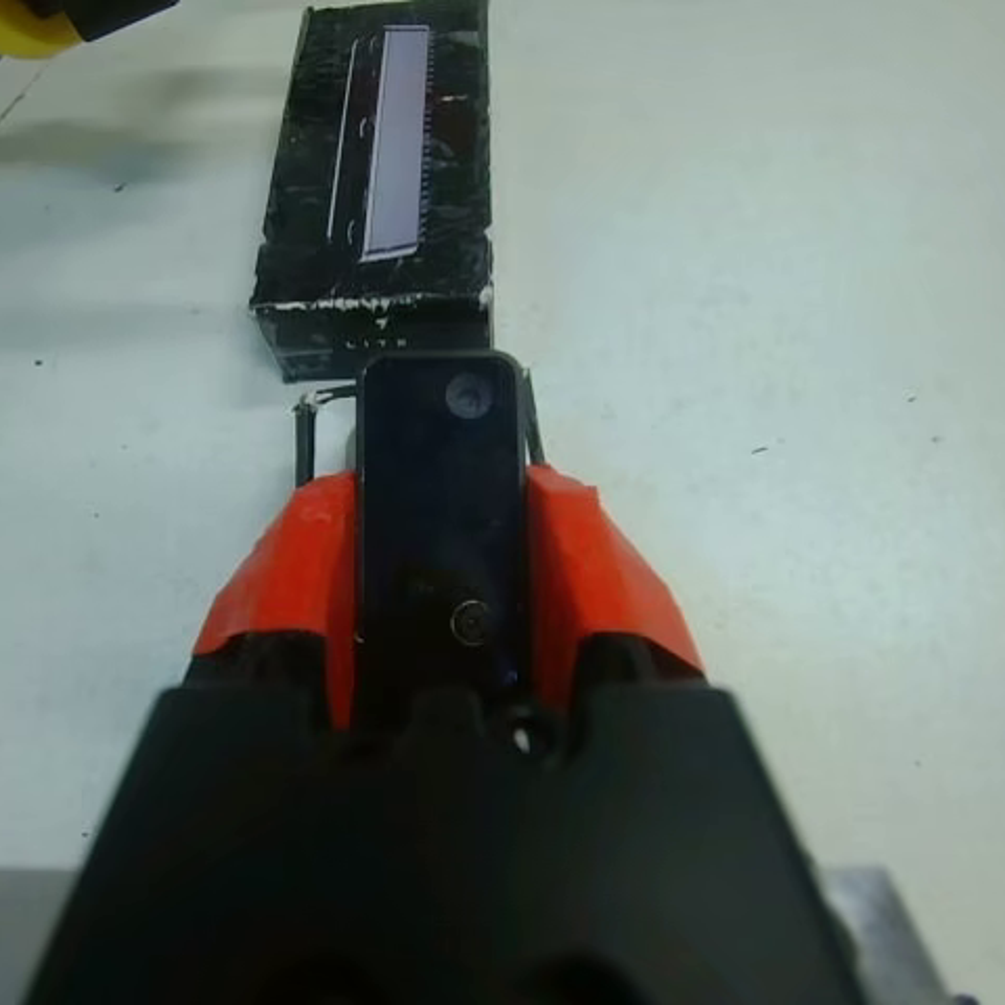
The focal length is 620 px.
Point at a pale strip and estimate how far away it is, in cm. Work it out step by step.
Position in the image: (398, 126)
Edge pixels: (373, 141), (423, 144)
Size in pixels = sqrt((423 - 373)**2 + (144 - 141)**2) = 50 px
True size ~ 1.3 cm
Distance = focal length * true size / size in pixels = 620 * 1.3 / 50 = 16.1 cm
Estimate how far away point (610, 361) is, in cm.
15.5
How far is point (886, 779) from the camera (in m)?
0.113
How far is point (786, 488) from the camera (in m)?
0.136
